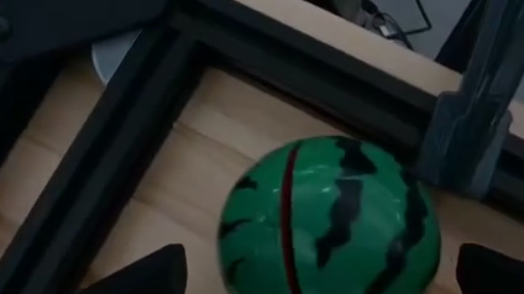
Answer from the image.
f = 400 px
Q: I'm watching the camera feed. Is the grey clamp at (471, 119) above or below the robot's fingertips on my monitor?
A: Above.
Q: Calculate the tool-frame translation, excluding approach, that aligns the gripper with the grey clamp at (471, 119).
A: 4.6 cm to the right, 3.6 cm up.
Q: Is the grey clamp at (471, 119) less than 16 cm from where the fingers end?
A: Yes.
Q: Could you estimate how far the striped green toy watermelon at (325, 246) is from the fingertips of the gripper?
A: 1.2 cm.
